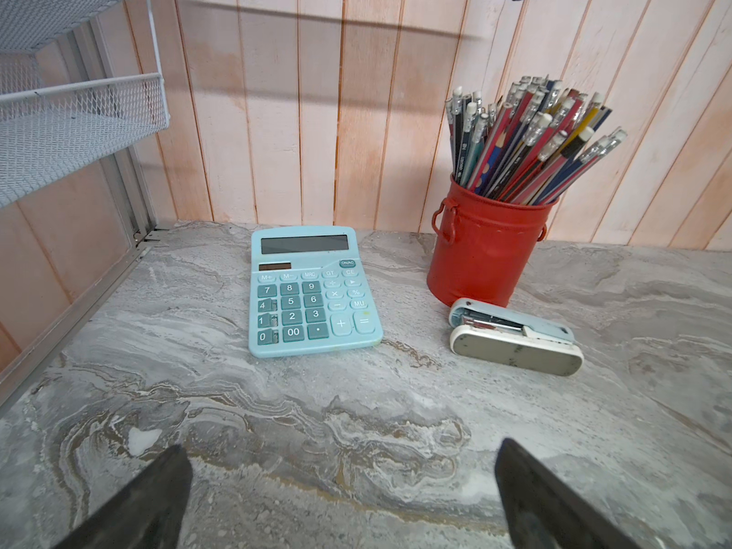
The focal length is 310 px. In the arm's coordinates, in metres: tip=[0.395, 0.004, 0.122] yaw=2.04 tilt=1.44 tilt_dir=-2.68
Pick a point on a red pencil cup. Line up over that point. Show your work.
Red pencil cup: pixel (489, 233)
Where the gripper would land: below the picture
Gap right in the picture ≈ 0.130 m
Gap up in the picture ≈ 0.195 m
Picture right, in the arm's axes = (cos(yaw), sin(yaw)) = (cos(2.04), sin(2.04)) = (-0.452, 0.892)
Picture up, in the arm's axes = (-sin(yaw), cos(yaw)) = (-0.892, -0.452)
Move = gap right × picture right + gap up × picture up = 0.130 × (-0.452, 0.892) + 0.195 × (-0.892, -0.452) = (-0.233, 0.028) m
New position = tip + move = (0.395, 0.004) + (-0.233, 0.028) = (0.162, 0.032) m
Distance to move = √((-0.233)² + 0.028²) = 0.235 m
Already lined up (within 0.02 m)? 0.235 ≥ 0.02, so no
